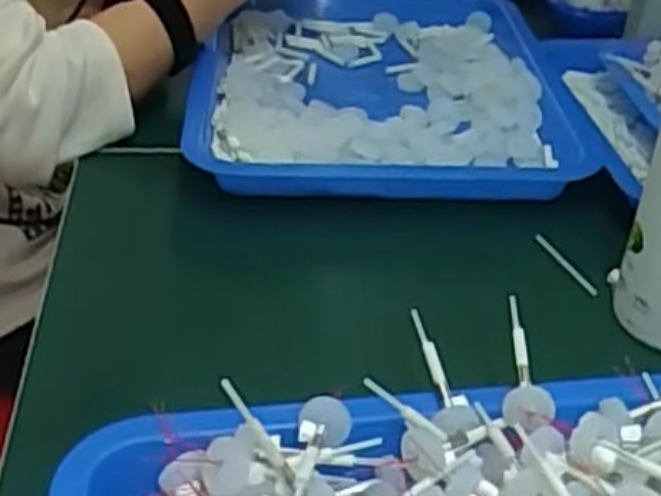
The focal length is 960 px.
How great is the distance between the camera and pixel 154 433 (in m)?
0.39

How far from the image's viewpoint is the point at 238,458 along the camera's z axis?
1.152 feet

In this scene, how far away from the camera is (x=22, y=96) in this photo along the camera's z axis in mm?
577

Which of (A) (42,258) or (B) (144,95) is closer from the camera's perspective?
(B) (144,95)

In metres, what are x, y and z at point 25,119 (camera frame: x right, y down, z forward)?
(-0.182, -0.077, 0.580)

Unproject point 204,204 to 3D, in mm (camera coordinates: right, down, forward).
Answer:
(-76, -27, 584)

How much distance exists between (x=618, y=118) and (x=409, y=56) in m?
0.18

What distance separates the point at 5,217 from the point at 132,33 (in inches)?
9.46

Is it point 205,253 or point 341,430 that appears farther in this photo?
point 205,253

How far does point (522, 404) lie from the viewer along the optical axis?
1.278 feet

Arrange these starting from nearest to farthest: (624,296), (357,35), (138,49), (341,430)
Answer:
(341,430), (624,296), (138,49), (357,35)

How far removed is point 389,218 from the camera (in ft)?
1.94

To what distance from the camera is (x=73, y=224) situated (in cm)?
61.6

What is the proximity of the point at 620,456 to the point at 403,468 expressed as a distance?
0.08 meters

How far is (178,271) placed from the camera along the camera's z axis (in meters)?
0.59

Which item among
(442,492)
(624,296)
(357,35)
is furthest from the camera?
(357,35)

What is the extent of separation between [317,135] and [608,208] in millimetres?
191

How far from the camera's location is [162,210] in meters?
0.59

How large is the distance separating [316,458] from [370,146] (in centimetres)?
29.6

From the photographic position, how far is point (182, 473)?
0.37 meters

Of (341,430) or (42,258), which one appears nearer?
(341,430)

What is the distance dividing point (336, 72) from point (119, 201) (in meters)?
0.23

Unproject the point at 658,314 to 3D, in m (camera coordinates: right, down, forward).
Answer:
(0.170, 0.034, 0.488)
